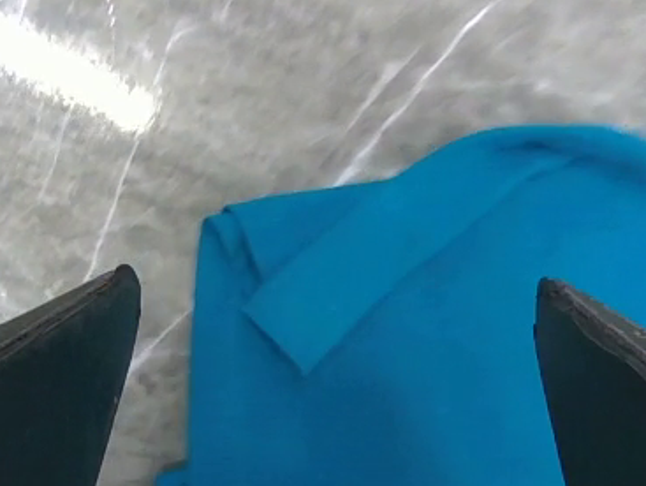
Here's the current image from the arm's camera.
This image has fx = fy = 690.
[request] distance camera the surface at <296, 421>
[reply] Its depth is about 10.4 inches.
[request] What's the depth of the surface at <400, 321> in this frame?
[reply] Looks like 10.8 inches.
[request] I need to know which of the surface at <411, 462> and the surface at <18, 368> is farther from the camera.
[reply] It would be the surface at <411, 462>.
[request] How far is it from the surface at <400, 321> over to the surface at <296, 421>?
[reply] I get 2.2 inches.
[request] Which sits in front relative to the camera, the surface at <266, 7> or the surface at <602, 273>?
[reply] the surface at <266, 7>
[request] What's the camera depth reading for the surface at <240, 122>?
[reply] About 9.9 inches.
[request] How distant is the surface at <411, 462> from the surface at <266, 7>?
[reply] approx 7.3 inches
